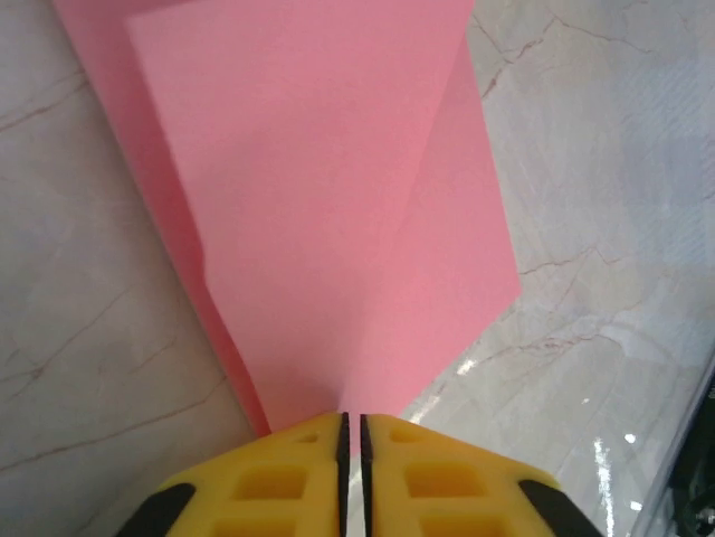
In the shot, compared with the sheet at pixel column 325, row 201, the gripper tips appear lower.
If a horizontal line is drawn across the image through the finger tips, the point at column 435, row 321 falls above it.
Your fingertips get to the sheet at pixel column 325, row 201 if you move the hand 6 mm to the left, 46 mm up and 17 mm forward.
